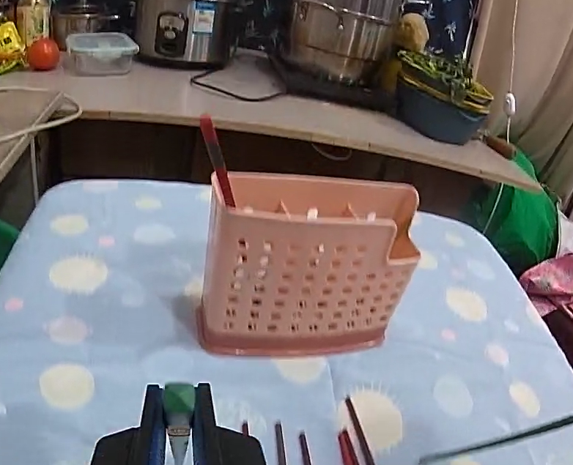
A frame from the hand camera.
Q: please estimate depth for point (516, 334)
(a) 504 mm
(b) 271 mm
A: a
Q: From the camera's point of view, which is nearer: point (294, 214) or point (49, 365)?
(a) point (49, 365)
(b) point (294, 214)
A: a
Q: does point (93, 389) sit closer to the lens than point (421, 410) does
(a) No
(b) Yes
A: b
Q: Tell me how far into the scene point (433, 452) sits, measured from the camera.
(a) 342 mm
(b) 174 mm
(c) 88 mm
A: a
